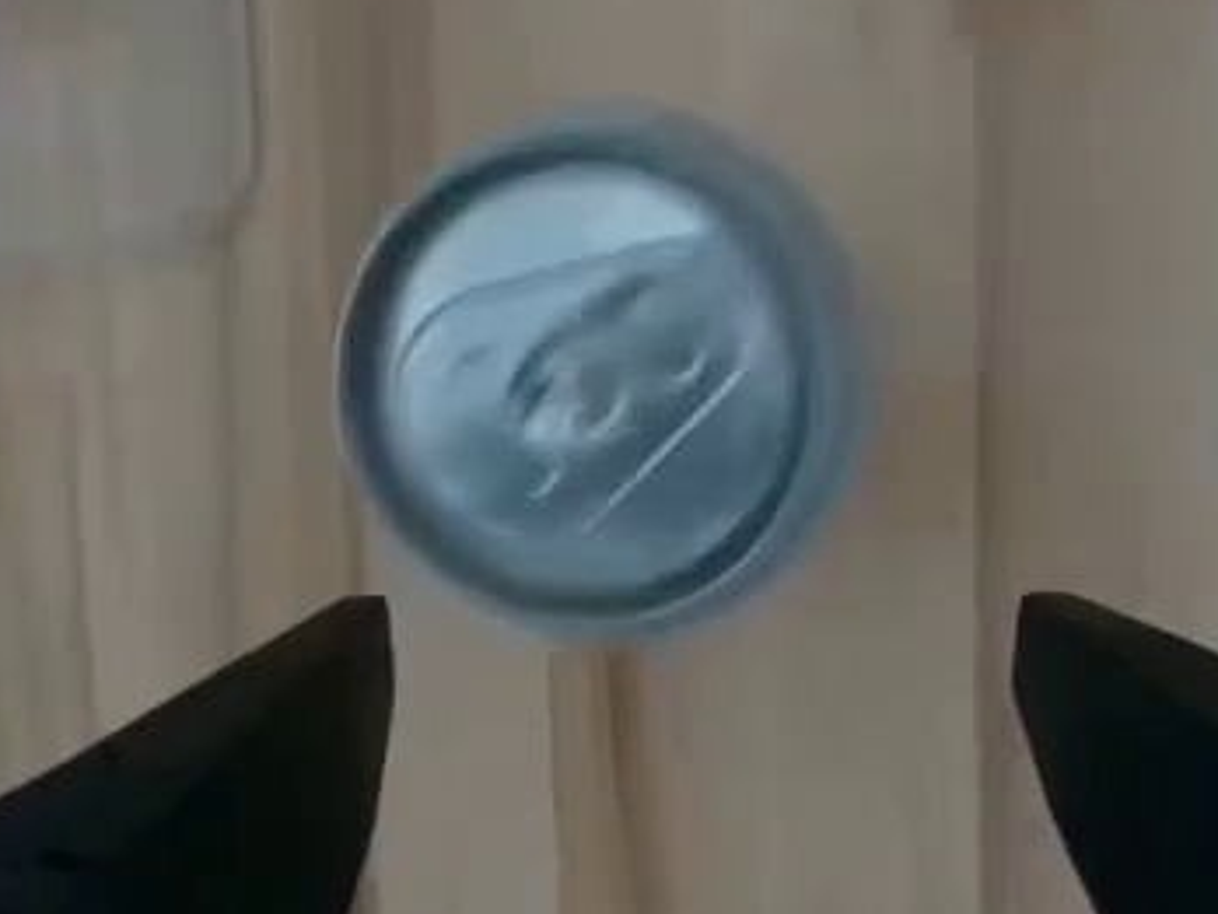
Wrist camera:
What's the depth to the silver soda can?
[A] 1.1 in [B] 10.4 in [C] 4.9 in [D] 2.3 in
C
